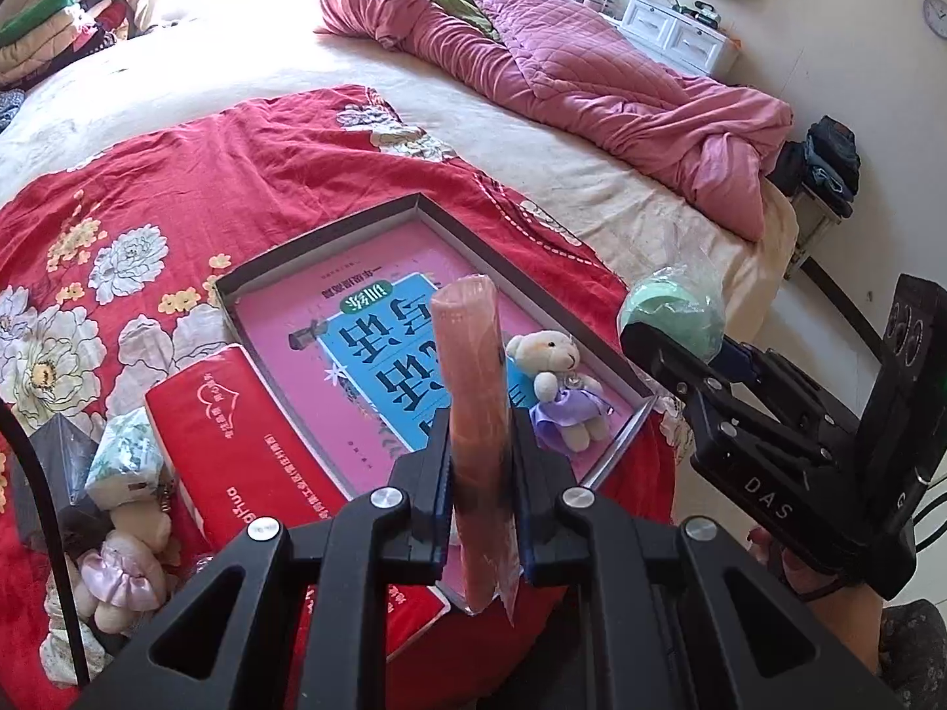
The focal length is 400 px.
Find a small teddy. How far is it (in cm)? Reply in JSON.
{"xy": [561, 390], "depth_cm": 28.9}
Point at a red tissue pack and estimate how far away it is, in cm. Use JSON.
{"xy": [246, 448], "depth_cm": 16.0}
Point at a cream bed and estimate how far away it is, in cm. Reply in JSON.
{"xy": [240, 62], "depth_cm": 64.9}
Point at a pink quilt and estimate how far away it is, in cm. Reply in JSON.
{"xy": [620, 108], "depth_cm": 63.6}
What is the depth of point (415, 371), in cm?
30.0
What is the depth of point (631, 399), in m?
0.323
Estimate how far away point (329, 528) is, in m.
0.069
